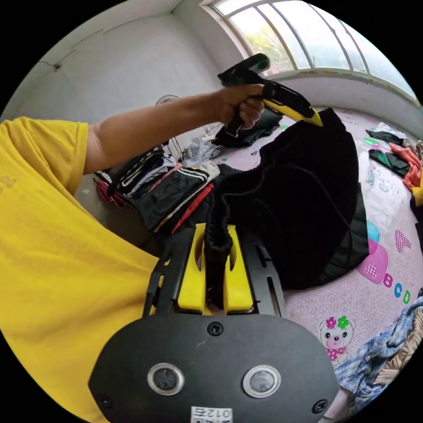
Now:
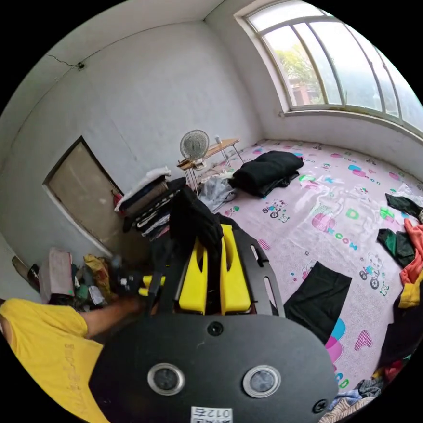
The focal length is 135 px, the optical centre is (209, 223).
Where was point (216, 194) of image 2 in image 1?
[201, 154]
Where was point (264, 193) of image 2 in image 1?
[249, 141]
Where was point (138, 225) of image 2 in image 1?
[123, 184]
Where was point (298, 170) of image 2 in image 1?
[279, 122]
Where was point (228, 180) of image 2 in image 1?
[211, 141]
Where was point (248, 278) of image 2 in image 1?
on the gripper
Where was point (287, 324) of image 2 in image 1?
on the gripper
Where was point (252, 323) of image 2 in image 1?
on the gripper
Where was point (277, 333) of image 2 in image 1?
on the gripper
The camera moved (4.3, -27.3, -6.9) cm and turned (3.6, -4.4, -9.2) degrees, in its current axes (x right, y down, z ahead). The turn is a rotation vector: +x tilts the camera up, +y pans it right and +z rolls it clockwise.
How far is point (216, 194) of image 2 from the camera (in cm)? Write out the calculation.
In image 1: (201, 154)
Lens distortion: too large to triangulate
Depth ≈ 120.8 cm
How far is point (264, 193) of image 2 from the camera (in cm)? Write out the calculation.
In image 1: (249, 141)
Lens distortion: too large to triangulate
Depth ≈ 96.3 cm
